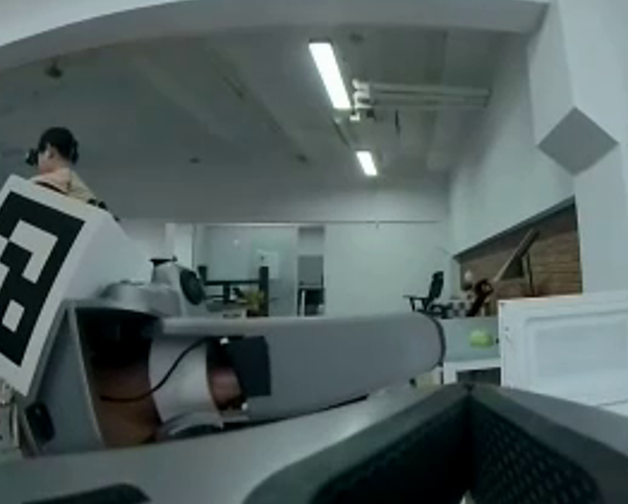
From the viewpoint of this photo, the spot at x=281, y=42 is 3.54 m away.
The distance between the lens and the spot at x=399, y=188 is 5.60 m.
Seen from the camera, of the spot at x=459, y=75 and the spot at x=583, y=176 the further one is the spot at x=459, y=75.
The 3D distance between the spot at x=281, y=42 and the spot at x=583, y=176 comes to 3.35 m.
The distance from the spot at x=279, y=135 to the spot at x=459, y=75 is 3.37 m.
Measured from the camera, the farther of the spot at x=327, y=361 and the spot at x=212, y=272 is the spot at x=212, y=272.
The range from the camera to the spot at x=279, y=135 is 5.98 m.
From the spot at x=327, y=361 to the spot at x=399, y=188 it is 5.72 m.
